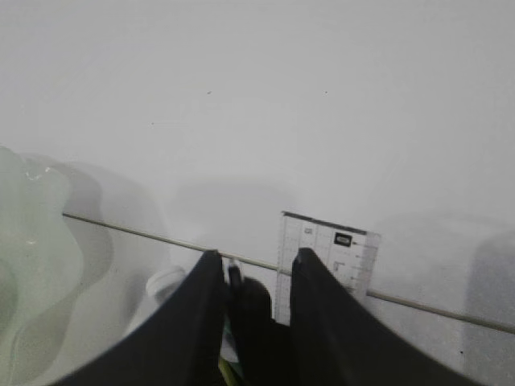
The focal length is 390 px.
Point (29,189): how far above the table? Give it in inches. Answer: Approximately 1.5 inches
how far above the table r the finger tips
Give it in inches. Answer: Approximately 5.8 inches
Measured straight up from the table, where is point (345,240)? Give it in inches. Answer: Approximately 6.0 inches
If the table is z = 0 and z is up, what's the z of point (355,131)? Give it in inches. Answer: Approximately 0.0 inches
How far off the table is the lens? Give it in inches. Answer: Approximately 10.1 inches
